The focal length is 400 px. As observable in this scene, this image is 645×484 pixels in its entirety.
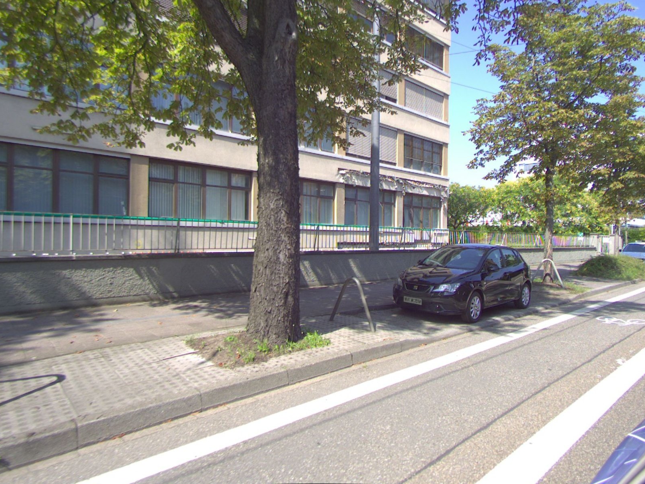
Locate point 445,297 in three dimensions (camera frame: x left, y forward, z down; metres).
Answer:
(-2.28, 7.41, 0.98)

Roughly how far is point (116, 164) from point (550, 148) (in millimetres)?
16304

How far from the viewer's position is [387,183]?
2710 cm

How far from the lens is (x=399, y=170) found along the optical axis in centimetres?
2793

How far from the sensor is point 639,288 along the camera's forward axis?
13029 millimetres

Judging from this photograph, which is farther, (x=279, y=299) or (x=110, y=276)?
(x=279, y=299)

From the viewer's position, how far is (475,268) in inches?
309

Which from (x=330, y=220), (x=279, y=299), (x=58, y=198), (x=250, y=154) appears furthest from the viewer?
(x=330, y=220)

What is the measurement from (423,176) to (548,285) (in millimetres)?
19073

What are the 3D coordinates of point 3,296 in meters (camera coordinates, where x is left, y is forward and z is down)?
(5.29, 6.63, 0.87)

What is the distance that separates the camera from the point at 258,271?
5.26 m

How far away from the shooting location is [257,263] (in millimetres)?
5306

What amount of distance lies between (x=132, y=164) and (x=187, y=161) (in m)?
2.36

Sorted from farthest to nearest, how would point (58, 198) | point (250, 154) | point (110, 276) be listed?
point (250, 154) > point (58, 198) > point (110, 276)

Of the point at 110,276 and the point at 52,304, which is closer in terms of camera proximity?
the point at 52,304

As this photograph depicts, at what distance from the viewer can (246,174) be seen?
20.2 meters

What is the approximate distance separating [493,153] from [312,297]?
26.2 feet

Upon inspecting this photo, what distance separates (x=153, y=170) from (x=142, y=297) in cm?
1087

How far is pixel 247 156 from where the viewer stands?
782 inches

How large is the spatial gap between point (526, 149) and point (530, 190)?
2950cm

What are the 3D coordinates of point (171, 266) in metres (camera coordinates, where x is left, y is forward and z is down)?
(3.19, 8.48, 0.51)

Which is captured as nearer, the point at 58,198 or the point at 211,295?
the point at 211,295

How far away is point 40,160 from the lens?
48.5ft
